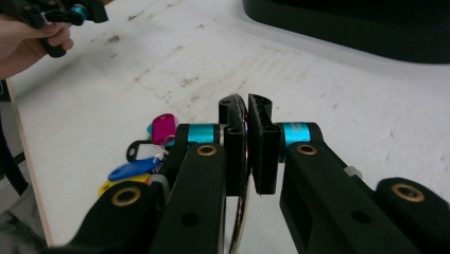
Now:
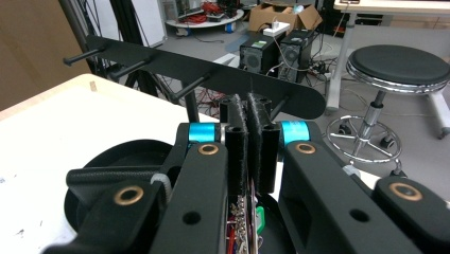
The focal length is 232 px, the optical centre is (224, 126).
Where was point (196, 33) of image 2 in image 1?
out of view
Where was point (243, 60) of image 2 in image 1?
out of view
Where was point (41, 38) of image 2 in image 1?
out of view
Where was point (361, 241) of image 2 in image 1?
on the gripper
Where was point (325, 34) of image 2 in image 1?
out of view
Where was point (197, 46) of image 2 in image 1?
out of view
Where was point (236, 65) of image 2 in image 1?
out of view
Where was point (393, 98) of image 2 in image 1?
out of view
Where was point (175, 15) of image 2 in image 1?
out of view
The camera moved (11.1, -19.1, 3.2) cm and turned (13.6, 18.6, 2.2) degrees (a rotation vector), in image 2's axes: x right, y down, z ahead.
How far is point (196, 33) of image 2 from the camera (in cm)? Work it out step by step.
In image 1: out of view, so can't triangulate
Depth ≈ 271.9 cm
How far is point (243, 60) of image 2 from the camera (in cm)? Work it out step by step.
In image 1: out of view, so can't triangulate
Depth ≈ 151.6 cm
